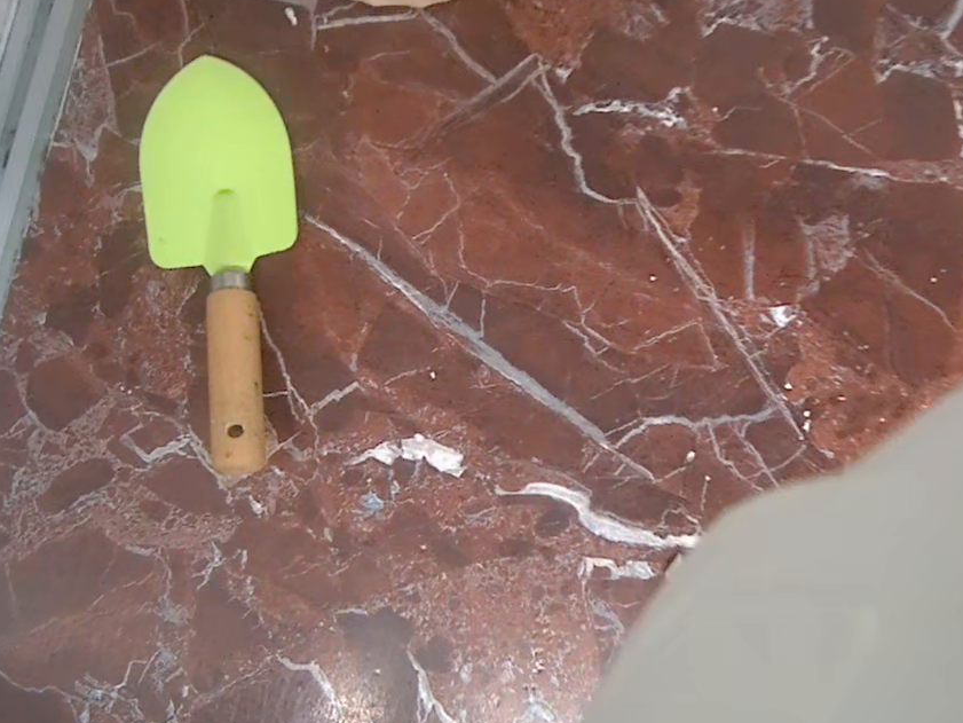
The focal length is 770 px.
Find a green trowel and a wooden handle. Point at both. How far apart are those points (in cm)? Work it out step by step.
Green trowel: at (216, 164), depth ~ 37.6 cm
Wooden handle: at (231, 307), depth ~ 35.9 cm
Gap in the image plane ~ 6.8 cm
Depth gap = 37.6 - 35.9 = 1.7 cm
Distance = sqrt(gap in the image plane**2 + depth gap**2) = sqrt(6.8**2 + 1.7**2) = 7.0 cm
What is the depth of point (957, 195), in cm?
38.5
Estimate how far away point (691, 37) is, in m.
0.387
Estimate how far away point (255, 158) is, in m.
0.377
